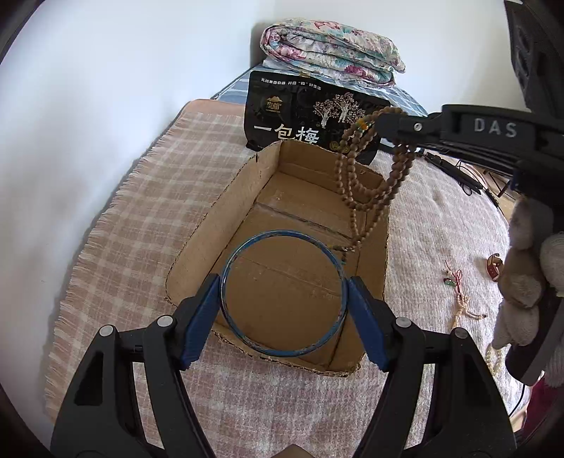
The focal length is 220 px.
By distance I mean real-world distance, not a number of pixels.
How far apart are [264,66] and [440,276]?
1.124 m

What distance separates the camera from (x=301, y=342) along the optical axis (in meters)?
0.189

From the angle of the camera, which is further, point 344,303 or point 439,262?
point 439,262

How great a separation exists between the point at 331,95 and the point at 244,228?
0.242 metres

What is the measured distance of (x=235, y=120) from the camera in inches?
17.40

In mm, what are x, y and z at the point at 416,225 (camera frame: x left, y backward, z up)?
(-224, -317, -6)

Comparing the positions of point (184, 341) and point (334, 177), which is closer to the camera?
point (184, 341)

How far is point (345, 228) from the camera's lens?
0.933 feet

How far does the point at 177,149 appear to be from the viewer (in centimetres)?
35.5

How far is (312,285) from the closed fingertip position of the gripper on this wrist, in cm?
11.0

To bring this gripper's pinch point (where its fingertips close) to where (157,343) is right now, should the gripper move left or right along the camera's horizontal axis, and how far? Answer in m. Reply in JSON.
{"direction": "left", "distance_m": 0.042}

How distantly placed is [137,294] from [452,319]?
0.411m

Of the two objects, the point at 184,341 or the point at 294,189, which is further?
the point at 294,189

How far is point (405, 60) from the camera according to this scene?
3.424 ft

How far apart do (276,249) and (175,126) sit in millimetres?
359

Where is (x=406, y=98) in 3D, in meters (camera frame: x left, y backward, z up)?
(-0.767, -1.030, 0.770)

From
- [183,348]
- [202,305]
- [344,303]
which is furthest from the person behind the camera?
[344,303]

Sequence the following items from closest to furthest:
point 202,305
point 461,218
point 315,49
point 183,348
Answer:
point 183,348
point 202,305
point 461,218
point 315,49

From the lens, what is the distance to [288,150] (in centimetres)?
31.0

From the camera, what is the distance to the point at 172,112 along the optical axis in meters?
0.411

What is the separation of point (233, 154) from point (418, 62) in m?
1.642

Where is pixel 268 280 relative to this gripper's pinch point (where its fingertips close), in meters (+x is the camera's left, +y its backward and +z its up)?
(0.015, -0.095, -0.028)

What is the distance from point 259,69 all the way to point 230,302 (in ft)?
3.471

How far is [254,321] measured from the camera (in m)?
0.197

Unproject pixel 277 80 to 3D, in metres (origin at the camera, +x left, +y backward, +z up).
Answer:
(0.009, -0.290, 0.222)

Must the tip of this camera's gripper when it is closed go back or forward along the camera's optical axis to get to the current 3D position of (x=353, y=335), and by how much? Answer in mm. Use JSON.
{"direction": "forward", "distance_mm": 44}

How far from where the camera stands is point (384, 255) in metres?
0.198
